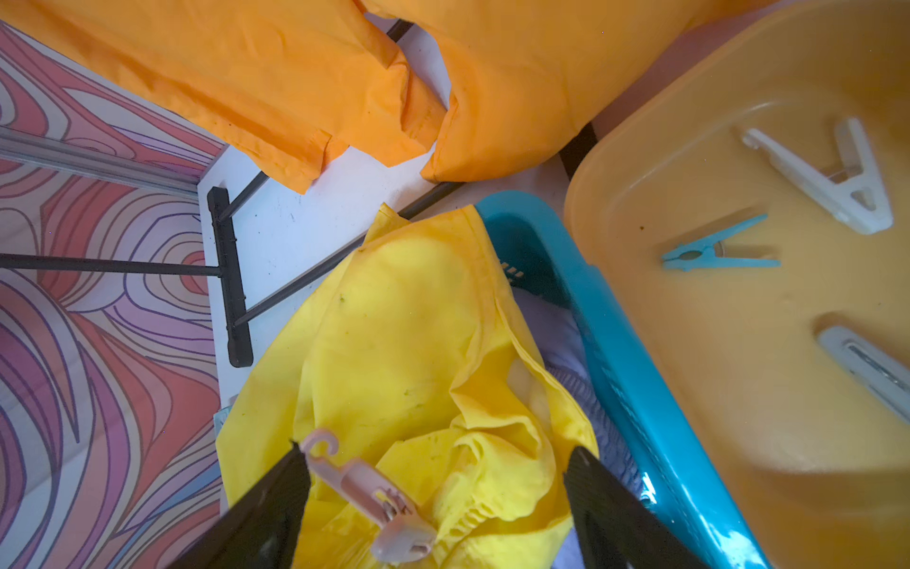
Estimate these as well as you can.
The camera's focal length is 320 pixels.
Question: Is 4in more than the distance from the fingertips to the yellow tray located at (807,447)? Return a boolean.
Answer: False

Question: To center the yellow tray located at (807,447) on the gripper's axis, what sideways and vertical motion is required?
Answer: Right by 8.3in / down by 2.8in

